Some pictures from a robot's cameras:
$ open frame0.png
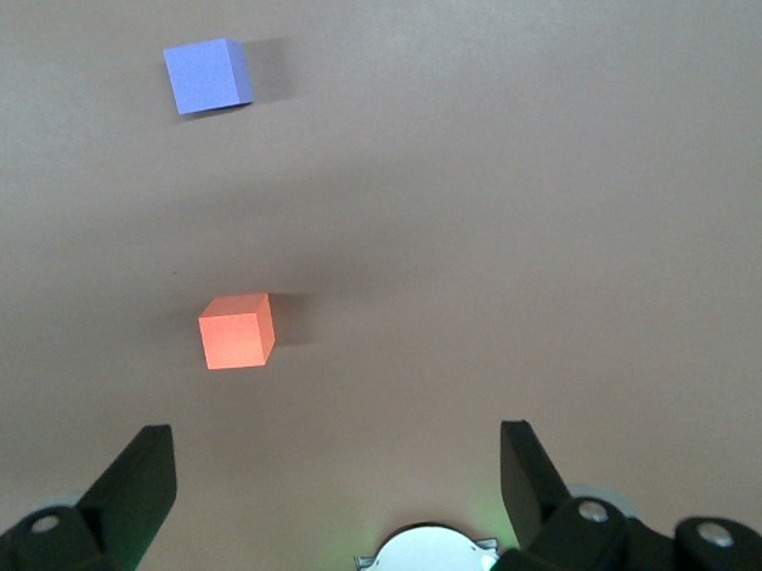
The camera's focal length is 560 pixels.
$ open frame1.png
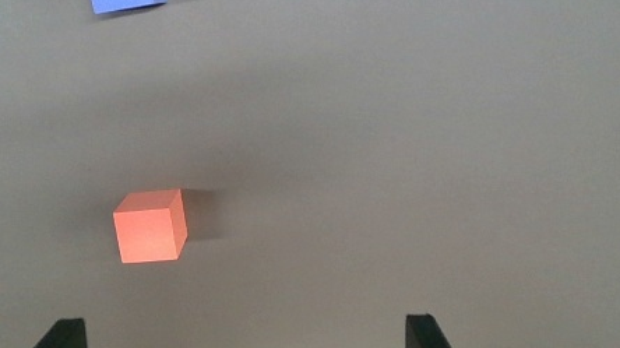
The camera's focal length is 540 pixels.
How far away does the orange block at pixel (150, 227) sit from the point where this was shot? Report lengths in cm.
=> The distance between the lens and the orange block at pixel (150, 227) is 57.9 cm.
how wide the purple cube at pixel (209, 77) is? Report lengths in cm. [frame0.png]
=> The purple cube at pixel (209, 77) measures 7.6 cm across.
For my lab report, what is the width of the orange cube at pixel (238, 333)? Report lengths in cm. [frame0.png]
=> The orange cube at pixel (238, 333) is roughly 7.8 cm across.
